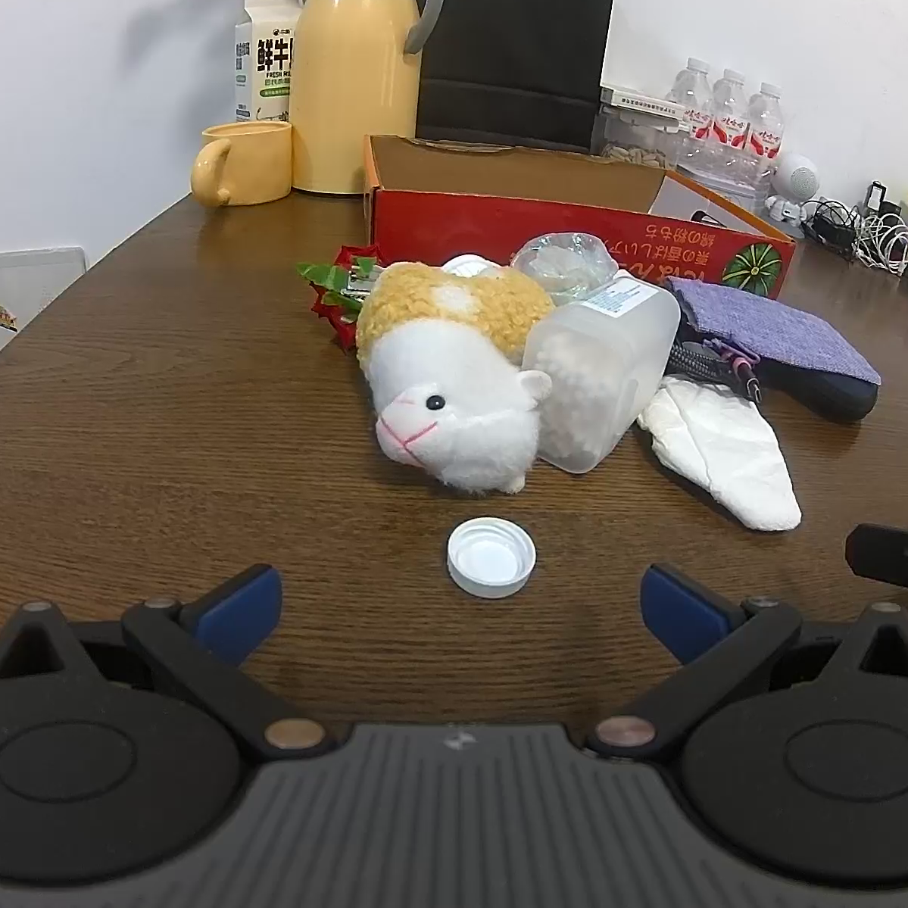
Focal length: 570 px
the plush sheep width estimate:
7.3 cm
which farther the yellow mug or the white bottle cap at (x=493, y=553):
The yellow mug
the white bottle cap at (x=493, y=553) real width:
3.0 cm
